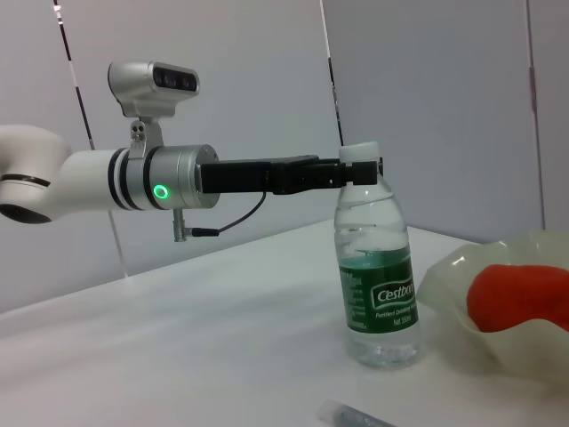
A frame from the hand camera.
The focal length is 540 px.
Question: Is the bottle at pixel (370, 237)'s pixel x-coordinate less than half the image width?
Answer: No.

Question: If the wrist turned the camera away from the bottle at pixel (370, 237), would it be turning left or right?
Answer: Left.

